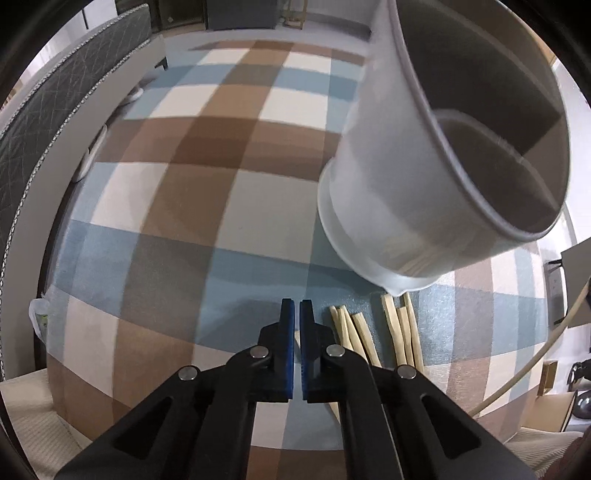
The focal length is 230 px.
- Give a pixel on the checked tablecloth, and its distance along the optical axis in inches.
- (x=207, y=192), 5.9 in
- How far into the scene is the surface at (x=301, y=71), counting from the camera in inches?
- Roughly 8.5 in.
